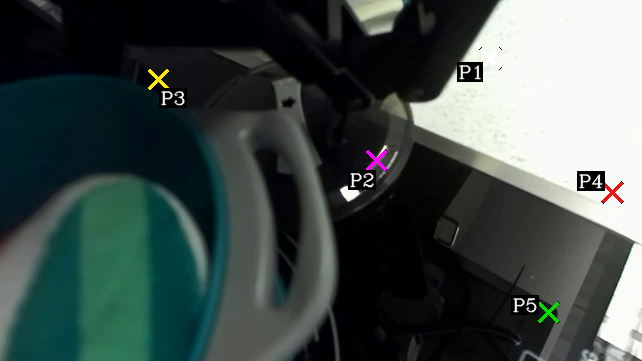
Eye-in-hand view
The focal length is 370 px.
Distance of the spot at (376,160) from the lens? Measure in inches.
6.2 in
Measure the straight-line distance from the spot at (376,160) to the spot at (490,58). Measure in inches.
4.0 in
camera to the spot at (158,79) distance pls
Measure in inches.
9.1 in
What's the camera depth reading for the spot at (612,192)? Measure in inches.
5.6 in
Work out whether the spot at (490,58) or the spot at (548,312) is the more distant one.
The spot at (490,58)
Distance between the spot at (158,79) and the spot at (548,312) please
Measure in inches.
9.2 in
